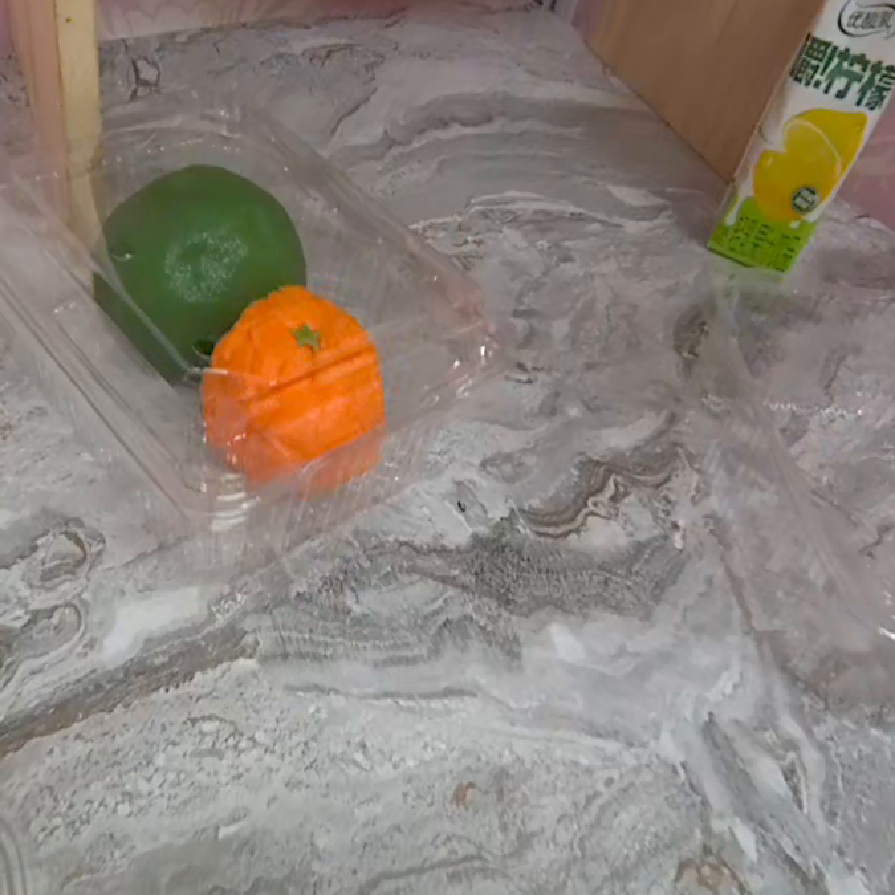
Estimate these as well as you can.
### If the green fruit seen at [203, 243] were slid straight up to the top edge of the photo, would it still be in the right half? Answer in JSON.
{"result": "no"}

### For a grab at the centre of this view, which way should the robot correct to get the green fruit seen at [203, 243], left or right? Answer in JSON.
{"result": "left"}

